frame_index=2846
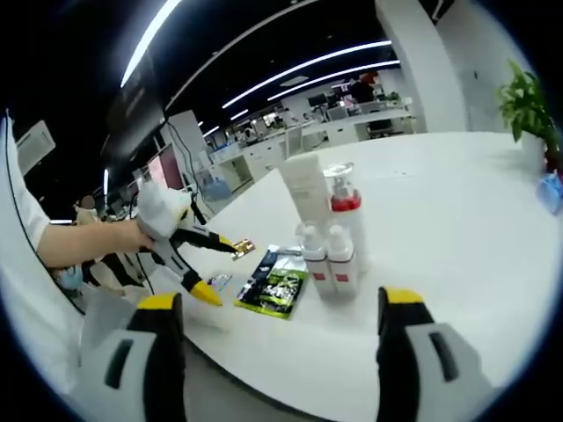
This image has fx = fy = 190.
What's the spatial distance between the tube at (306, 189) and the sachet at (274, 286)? 17 cm
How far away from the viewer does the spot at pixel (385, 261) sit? 25 cm or so.
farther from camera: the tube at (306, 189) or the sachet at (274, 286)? The sachet lies farther out.
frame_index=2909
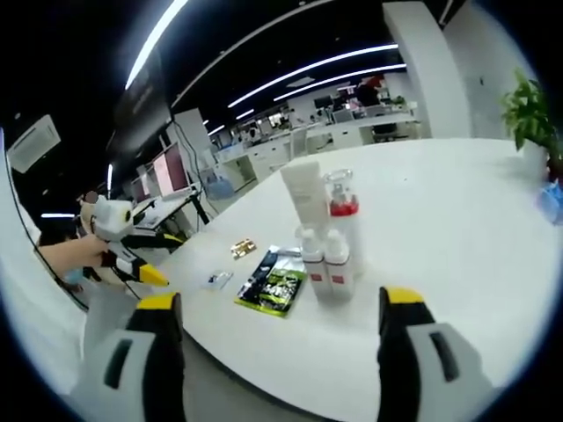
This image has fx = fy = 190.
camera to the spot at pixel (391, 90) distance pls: About 375 cm from the camera.
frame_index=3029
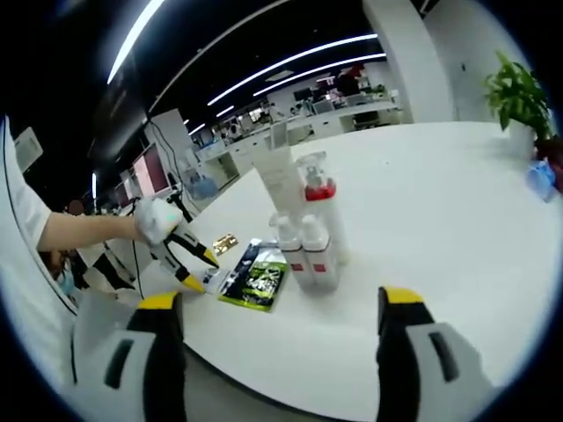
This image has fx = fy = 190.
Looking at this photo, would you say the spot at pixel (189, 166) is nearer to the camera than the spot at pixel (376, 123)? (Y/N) N
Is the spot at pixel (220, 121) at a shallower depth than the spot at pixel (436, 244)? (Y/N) N
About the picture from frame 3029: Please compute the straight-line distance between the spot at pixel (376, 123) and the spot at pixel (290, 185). My estimate is 326 cm.
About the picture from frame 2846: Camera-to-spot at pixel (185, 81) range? 268 cm.
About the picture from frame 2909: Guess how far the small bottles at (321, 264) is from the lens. Close to 22 cm.
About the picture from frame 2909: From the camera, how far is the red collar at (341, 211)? It's roughly 22 cm from the lens.
